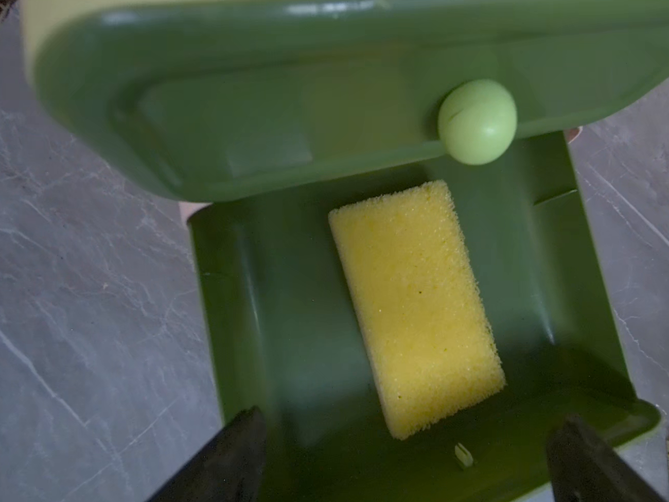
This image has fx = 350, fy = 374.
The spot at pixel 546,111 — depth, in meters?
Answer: 0.118
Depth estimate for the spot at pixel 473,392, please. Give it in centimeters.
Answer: 17.9
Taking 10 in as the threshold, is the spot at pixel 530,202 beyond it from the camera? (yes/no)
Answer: no
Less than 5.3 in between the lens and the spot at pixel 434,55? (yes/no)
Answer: yes
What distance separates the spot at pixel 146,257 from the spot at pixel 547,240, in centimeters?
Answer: 27.8
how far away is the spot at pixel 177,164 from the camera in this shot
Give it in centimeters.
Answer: 9.9
